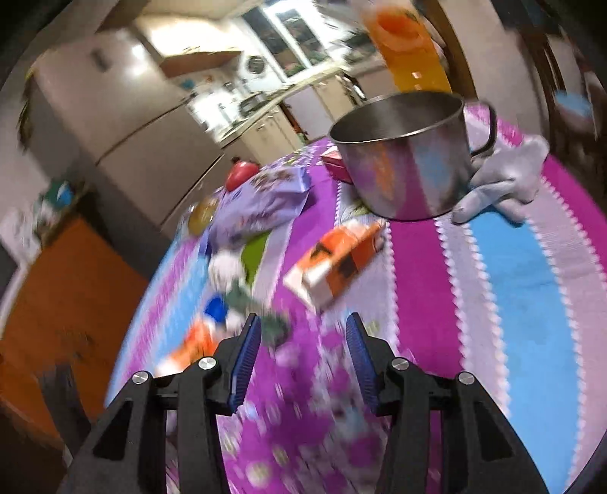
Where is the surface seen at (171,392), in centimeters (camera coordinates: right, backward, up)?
(-4.6, -6.2, -4.6)

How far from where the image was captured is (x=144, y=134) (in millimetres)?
641

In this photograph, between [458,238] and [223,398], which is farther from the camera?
[458,238]

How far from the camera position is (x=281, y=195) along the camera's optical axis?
27.9 cm

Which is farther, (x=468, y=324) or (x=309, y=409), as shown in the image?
(x=309, y=409)

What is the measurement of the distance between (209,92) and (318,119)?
1.350m

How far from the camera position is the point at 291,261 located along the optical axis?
265mm

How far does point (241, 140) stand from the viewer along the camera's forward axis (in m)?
1.355

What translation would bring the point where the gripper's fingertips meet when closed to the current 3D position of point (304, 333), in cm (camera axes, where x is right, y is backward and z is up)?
(0.0, -6.6, -2.7)

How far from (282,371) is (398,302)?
0.363ft

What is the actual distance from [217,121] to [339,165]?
238.3cm

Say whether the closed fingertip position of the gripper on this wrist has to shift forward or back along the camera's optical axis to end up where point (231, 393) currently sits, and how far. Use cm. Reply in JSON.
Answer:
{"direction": "back", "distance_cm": 6.3}

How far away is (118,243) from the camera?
79.9 cm

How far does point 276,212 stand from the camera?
0.939ft

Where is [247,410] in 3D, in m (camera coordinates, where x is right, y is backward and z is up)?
(-0.049, -0.169, -0.132)

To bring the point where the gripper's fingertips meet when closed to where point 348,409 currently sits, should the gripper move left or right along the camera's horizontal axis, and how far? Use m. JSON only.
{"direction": "right", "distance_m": 0.030}

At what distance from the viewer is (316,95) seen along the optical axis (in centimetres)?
221.2

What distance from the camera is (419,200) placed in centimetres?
18.2

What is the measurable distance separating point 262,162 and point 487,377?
1.669 meters

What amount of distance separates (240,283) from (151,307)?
31.2 cm

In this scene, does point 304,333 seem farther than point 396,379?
Yes

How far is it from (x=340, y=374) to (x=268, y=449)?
0.285 feet

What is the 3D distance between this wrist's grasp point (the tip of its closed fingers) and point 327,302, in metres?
0.071

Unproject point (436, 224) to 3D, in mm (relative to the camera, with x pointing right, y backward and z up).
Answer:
(124, -190, 33)

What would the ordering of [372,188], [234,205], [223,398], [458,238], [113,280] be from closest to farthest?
[223,398]
[458,238]
[372,188]
[234,205]
[113,280]

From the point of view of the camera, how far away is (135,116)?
596 mm

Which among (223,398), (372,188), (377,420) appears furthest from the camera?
(372,188)
